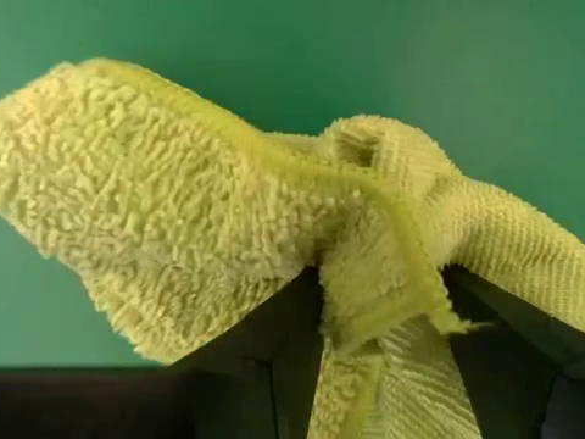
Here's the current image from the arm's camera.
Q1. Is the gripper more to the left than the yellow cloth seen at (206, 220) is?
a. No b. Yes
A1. a.

